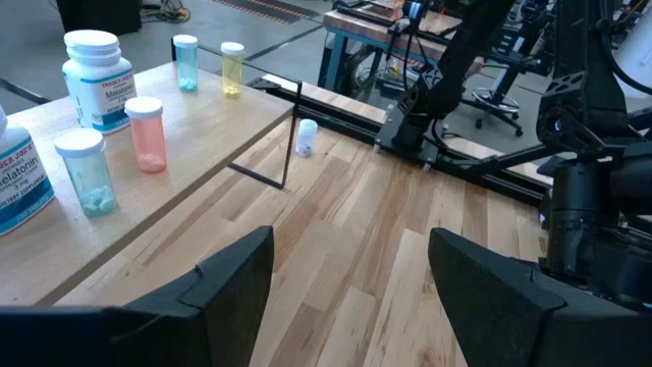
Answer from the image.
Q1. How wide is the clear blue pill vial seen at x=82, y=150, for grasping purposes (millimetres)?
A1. 25

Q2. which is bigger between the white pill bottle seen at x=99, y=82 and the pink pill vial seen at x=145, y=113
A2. white pill bottle

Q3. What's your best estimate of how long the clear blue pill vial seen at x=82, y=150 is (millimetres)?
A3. 64

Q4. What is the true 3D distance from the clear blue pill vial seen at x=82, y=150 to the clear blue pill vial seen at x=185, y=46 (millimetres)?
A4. 227

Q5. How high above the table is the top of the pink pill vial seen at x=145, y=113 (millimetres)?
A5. 209

